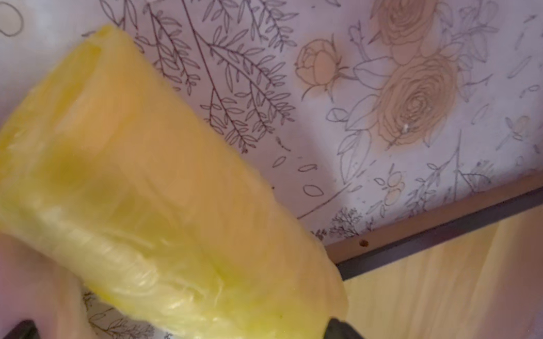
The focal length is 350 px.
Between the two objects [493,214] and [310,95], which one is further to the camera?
[493,214]

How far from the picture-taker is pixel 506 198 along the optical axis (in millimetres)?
220

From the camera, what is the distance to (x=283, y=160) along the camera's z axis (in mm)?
151

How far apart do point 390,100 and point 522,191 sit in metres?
0.108

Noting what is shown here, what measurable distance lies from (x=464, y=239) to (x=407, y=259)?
0.123 ft

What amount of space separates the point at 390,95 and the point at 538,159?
0.126 meters

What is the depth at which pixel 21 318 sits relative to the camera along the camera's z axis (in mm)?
83

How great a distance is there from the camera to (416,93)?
16.9 cm

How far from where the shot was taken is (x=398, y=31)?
14.7 centimetres

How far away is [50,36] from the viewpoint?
0.086 meters

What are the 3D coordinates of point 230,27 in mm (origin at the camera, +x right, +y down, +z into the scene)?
(-14, -44, 112)

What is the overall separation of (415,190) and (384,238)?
29 millimetres

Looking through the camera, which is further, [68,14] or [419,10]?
[419,10]

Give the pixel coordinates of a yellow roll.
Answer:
(150,212)

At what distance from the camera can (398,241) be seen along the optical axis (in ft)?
0.639

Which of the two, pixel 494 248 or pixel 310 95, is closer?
pixel 310 95

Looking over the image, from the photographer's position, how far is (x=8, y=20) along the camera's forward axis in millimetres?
79

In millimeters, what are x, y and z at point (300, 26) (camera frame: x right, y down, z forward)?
(9, -48, 125)
